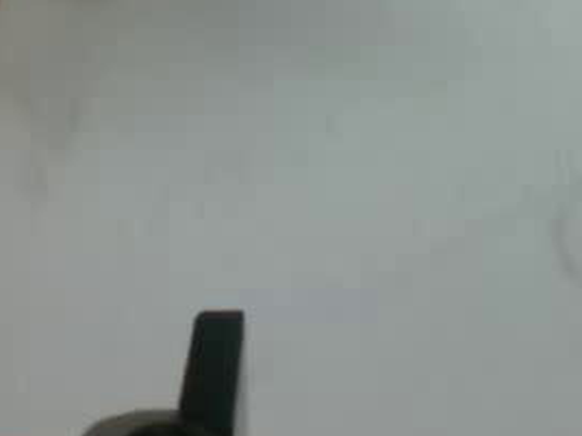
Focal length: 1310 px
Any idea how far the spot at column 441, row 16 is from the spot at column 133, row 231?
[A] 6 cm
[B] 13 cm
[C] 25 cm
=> [B]
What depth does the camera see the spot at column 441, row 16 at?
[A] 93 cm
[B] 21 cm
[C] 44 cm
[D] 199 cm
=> [C]
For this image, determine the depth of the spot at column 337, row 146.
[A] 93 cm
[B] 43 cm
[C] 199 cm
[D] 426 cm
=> [B]
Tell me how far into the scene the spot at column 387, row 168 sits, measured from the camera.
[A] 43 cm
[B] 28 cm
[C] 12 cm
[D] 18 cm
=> [A]
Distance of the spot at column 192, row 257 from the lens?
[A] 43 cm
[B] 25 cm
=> [A]
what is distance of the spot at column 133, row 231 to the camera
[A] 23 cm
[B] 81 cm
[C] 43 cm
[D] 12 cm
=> [C]
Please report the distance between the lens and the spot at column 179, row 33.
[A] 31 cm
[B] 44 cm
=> [B]
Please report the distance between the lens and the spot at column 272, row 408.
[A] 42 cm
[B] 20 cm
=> [A]
